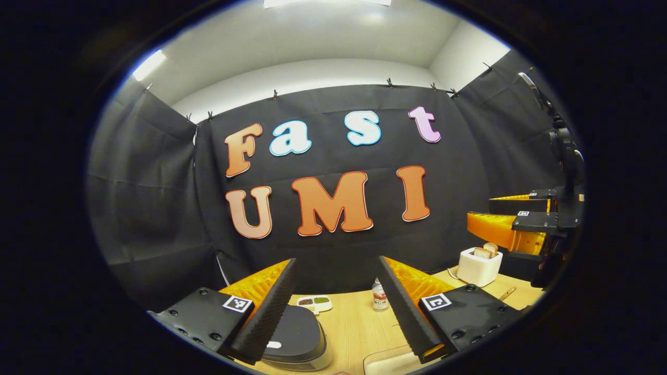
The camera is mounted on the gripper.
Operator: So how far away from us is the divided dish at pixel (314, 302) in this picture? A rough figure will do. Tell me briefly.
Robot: Looks like 25 inches.
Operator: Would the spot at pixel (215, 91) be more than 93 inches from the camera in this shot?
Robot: no
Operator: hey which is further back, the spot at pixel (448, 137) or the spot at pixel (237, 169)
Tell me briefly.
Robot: The spot at pixel (237, 169) is the farther one.
